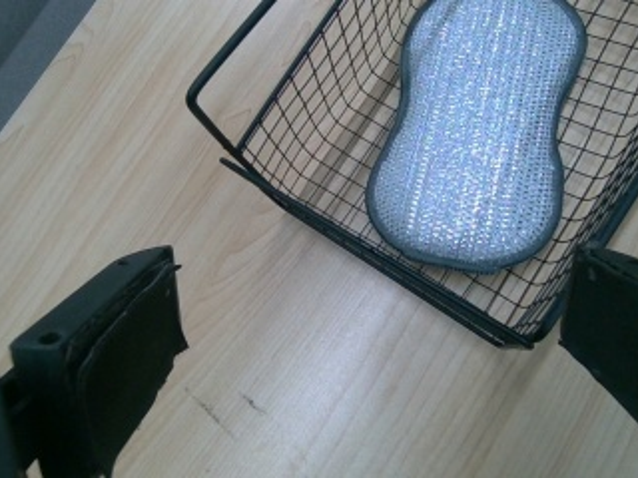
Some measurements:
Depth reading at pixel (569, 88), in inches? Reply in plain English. I'd say 9.1 inches.
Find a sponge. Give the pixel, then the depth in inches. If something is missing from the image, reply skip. (479, 140), 8.8 inches
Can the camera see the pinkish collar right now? no
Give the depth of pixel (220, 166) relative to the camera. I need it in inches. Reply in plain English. It's about 11.2 inches away.
